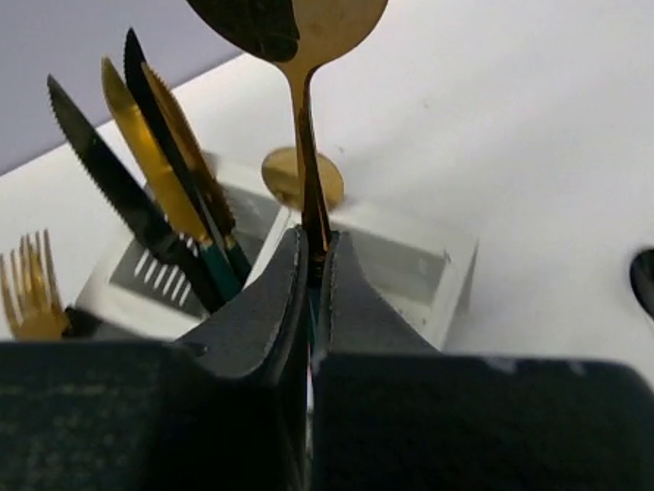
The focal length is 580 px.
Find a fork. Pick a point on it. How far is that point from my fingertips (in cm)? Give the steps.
Where the fingertips would meet: pixel (321, 242), depth ≈ 14.9 cm
Fork: pixel (31, 302), depth ≈ 28.0 cm
Forward = object depth − fingertip depth = 28.0 − 14.9 = 13.1 cm
Right of the fingertips ≈ -14.8 cm
Down from the fingertips ≈ 4.5 cm
Straight-line distance = √(forward² + right² + down²) = √(13.1² + (-14.8)² + 4.5²) = 20.3 cm
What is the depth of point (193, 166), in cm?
32.3
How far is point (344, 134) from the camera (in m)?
0.485
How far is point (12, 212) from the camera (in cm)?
49.3
